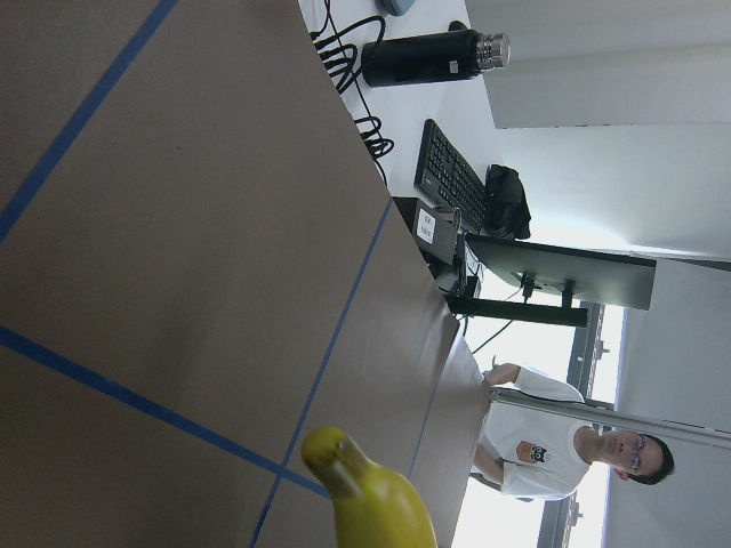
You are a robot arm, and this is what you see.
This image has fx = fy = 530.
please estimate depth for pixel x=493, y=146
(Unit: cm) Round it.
around 153 cm
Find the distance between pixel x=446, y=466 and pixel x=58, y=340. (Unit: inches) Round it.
around 36 in
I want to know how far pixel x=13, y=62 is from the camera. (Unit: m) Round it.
around 0.32 m
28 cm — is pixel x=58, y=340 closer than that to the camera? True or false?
false
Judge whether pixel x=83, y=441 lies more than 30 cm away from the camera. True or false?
true
